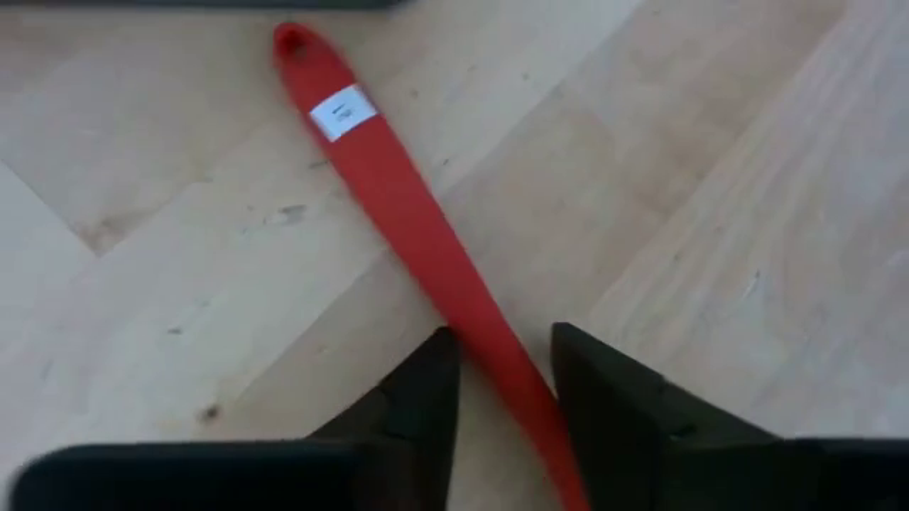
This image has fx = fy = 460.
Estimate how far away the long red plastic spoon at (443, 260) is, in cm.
10.7
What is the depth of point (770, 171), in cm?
12.5
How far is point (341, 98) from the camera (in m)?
0.105
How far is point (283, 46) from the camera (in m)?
0.113
